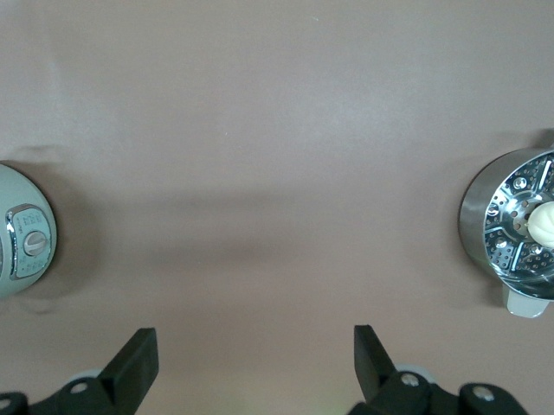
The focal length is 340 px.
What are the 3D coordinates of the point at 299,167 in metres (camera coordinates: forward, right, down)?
(0.577, 0.034, -0.071)

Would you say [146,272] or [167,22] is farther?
[146,272]

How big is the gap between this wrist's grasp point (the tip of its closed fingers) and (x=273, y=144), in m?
0.44

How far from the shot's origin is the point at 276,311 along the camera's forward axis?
628 mm

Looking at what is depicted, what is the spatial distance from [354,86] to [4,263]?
609mm

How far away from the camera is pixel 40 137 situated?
599 mm

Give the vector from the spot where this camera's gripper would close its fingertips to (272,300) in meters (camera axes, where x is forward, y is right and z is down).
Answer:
(0.460, -0.002, 0.111)

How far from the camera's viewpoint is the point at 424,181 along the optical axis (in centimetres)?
56.7

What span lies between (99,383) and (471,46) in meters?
0.64

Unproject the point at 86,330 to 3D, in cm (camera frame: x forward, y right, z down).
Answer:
(66.3, -38.5, 24.4)

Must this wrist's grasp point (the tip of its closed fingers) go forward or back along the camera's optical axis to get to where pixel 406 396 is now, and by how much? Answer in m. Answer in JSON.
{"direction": "back", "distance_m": 0.067}

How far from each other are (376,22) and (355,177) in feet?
0.82

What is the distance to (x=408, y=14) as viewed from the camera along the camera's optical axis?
20.54 inches

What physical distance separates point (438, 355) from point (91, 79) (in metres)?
0.80

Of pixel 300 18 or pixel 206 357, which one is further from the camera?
pixel 206 357

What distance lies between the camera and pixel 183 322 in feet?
2.11

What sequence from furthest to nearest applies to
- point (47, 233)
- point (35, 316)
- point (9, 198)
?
point (35, 316) > point (47, 233) > point (9, 198)

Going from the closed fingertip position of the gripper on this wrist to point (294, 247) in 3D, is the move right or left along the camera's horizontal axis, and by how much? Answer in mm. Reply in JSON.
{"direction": "right", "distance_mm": 39}

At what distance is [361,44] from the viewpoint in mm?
534

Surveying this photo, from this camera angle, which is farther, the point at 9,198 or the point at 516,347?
the point at 516,347

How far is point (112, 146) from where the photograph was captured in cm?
59.2

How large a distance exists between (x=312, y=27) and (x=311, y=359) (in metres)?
0.59

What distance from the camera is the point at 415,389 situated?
0.10 metres

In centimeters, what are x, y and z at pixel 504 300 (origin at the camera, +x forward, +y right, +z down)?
(53.7, 36.4, 14.9)

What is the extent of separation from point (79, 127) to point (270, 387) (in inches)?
23.88

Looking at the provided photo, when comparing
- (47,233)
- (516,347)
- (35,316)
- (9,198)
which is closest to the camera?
(9,198)

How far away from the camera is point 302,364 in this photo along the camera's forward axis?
0.64m
